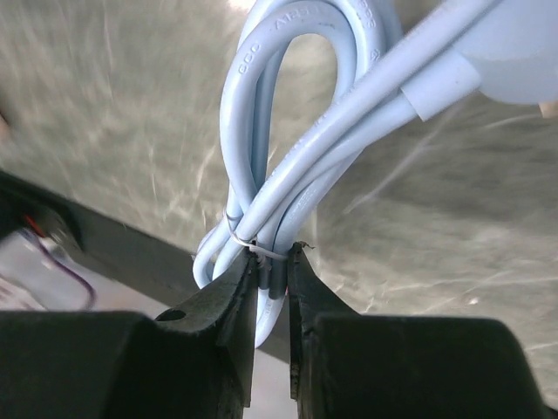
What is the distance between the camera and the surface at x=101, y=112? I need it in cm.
21.3 cm

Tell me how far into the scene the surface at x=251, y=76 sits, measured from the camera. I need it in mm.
93 mm

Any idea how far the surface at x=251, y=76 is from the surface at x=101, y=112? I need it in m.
0.162 m

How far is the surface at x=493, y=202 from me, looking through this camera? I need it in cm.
14.1 cm

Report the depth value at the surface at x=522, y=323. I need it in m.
0.178 m

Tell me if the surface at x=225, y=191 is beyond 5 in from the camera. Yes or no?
yes

